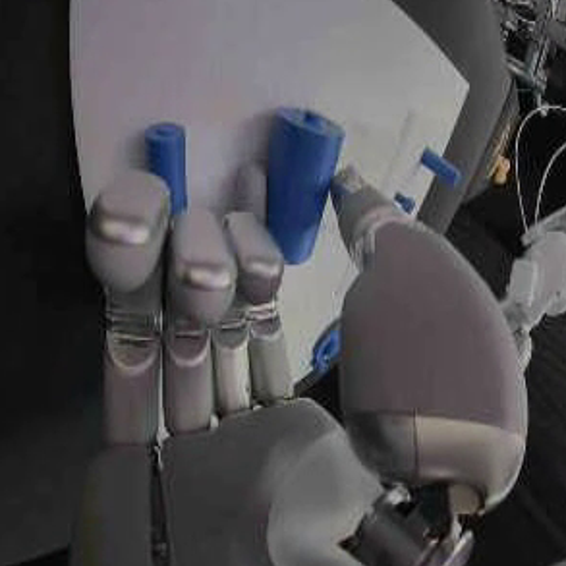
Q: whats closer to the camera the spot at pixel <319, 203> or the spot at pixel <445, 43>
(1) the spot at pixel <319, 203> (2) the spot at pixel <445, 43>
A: (1) the spot at pixel <319, 203>
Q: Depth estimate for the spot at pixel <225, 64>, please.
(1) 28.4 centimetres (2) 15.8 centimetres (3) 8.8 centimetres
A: (3) 8.8 centimetres
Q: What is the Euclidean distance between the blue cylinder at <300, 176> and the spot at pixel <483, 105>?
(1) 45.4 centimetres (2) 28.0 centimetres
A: (1) 45.4 centimetres
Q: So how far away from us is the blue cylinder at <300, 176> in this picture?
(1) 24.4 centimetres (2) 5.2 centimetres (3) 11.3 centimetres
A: (3) 11.3 centimetres
